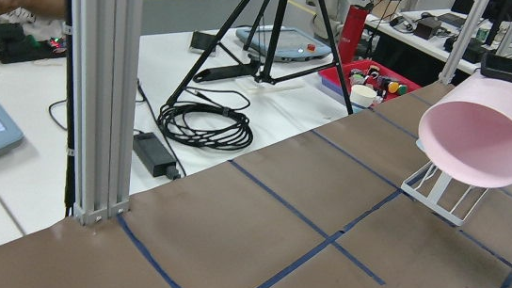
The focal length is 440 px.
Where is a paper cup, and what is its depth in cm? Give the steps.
Pixel: (478, 134)
Edges: (464, 182), (496, 79)
Size in the image = √((496 − 464)² + (182 − 79)²) = 108 px
Actual size ≈ 9.7 cm
Distance from the camera = focal length × actual size ÷ size in the image = 440 × 9.7 ÷ 108 = 39.5 cm
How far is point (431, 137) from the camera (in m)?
0.414
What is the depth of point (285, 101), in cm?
121.9
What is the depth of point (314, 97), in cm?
129.2
